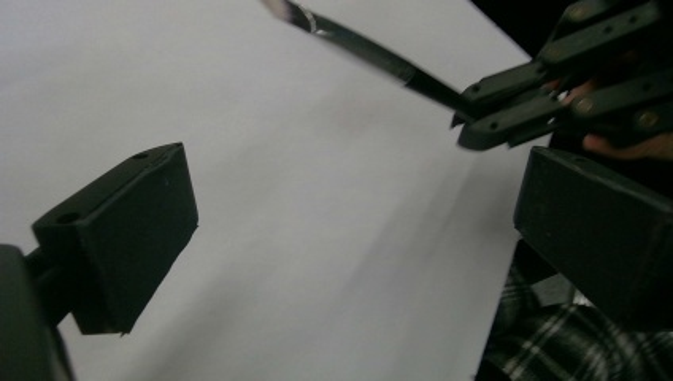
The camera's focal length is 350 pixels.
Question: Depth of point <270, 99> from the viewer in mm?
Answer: 228 mm.

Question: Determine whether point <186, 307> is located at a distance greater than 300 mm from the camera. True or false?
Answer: False.

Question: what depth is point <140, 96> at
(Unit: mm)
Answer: 189 mm.

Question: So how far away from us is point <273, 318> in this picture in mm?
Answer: 169 mm.

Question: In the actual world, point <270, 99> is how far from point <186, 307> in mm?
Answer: 137 mm.

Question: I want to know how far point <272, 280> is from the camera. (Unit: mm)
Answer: 177 mm.

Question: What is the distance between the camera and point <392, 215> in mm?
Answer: 231 mm.

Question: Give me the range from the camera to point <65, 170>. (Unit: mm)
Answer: 157 mm.

